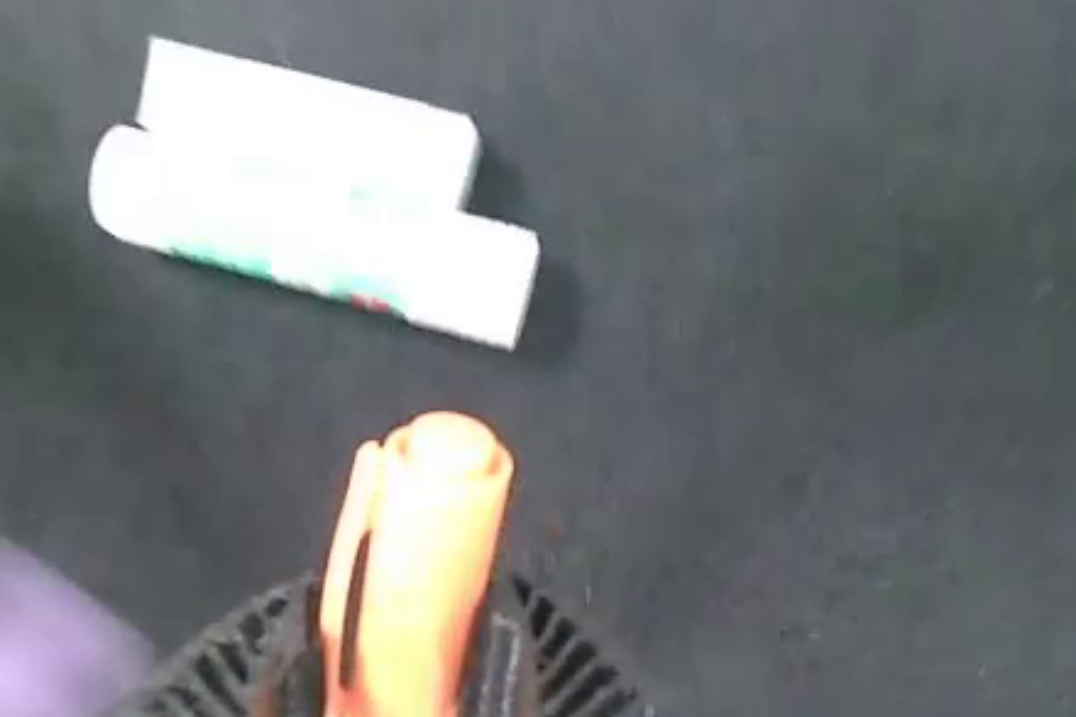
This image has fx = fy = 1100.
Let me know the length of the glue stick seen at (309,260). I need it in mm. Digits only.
90

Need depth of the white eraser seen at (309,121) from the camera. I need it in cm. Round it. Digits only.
22

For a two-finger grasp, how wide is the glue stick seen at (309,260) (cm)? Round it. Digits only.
2

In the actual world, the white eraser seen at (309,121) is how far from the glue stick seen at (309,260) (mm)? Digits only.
28

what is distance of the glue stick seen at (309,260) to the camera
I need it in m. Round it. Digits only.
0.22

